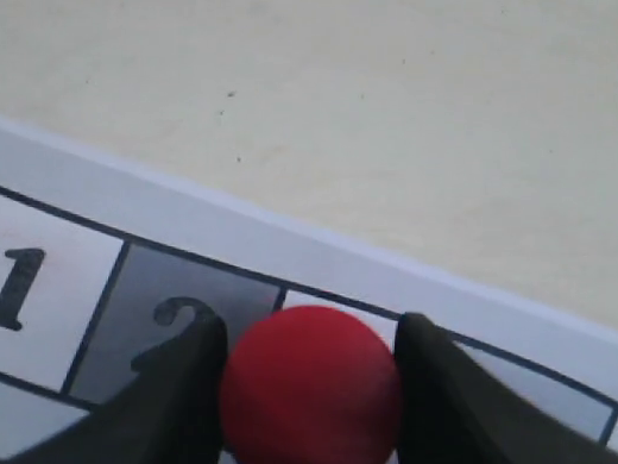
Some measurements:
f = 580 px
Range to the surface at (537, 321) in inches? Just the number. 6.6
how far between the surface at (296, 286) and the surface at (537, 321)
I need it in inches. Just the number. 2.7
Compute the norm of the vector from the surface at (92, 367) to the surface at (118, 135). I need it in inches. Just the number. 2.6
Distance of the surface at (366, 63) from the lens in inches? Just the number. 7.1
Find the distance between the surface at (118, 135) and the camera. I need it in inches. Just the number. 6.7
